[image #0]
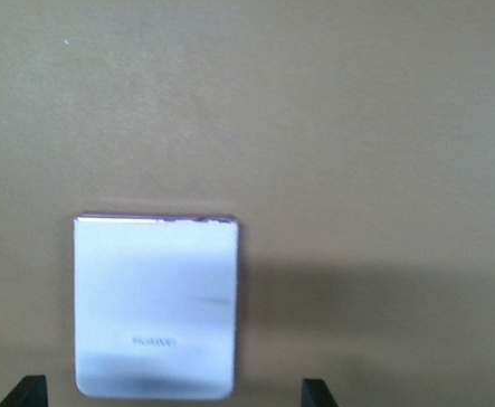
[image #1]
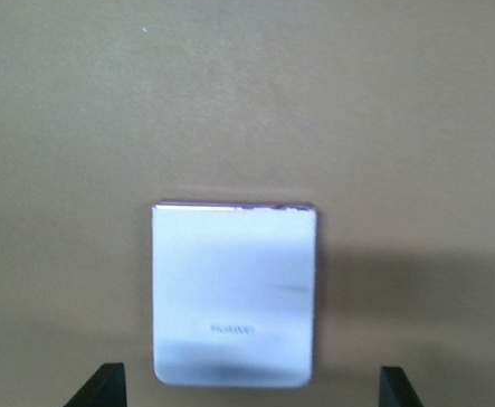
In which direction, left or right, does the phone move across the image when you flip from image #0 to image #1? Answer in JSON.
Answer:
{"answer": "right"}
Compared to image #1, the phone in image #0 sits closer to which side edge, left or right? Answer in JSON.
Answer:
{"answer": "left"}
